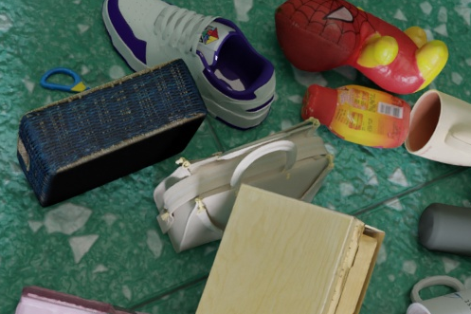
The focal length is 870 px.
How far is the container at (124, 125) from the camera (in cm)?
95.1
